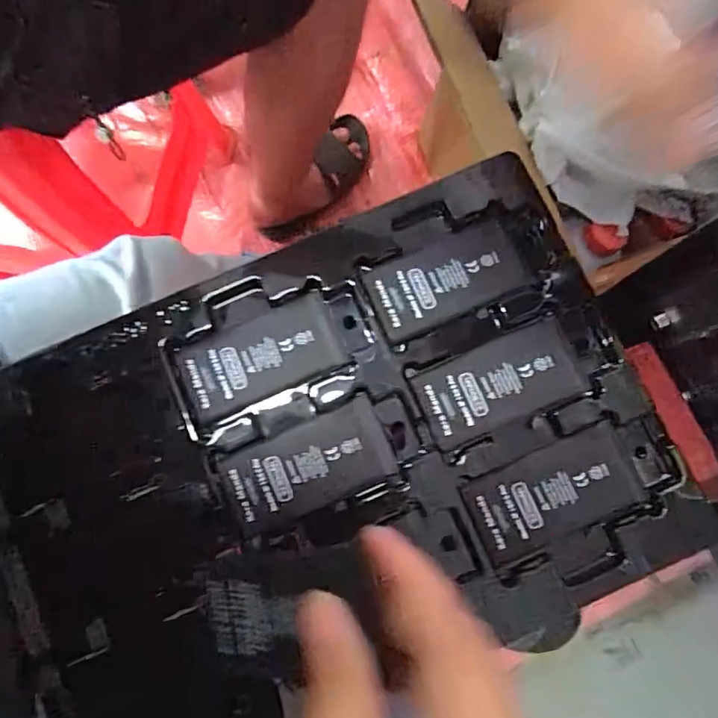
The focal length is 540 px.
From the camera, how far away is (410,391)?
28.0 cm

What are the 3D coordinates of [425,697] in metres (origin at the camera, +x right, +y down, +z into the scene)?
(0.017, 0.088, 0.140)

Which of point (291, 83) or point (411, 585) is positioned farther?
point (291, 83)

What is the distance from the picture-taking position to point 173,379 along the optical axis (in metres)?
0.283

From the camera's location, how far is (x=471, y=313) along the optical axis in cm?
28.6

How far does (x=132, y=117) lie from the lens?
0.984 metres

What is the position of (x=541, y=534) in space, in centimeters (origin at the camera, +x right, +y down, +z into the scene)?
(9.0, 8.6, 26.7)

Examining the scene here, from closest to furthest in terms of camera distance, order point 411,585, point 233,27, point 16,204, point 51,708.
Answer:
point 411,585, point 51,708, point 233,27, point 16,204

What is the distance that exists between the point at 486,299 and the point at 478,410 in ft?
0.195

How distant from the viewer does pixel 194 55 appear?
19.25 inches

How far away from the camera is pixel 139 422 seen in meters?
0.281

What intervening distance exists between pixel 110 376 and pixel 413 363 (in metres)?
0.160

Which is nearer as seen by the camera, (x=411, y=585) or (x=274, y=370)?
(x=411, y=585)

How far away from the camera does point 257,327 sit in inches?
11.26

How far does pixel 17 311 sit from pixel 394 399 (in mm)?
315

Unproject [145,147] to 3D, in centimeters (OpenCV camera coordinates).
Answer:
(-38.0, -37.7, 96.2)

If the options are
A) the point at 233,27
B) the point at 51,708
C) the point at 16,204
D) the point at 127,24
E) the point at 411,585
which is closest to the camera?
the point at 411,585

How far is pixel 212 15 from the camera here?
1.500ft

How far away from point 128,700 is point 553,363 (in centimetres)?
26.7

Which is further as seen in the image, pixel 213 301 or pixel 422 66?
pixel 422 66

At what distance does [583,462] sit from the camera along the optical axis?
0.271 metres

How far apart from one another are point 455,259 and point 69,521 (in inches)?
9.44

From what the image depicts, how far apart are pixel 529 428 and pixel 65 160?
60.5 cm
